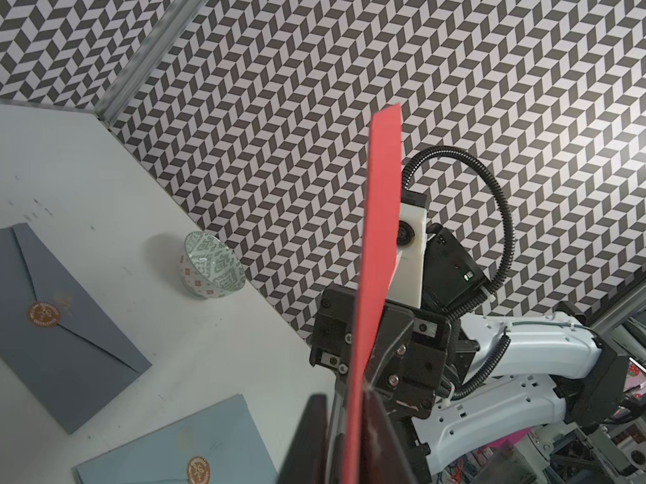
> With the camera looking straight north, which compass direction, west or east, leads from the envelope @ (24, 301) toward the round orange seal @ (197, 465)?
east
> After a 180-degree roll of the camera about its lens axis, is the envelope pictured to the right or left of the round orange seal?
right
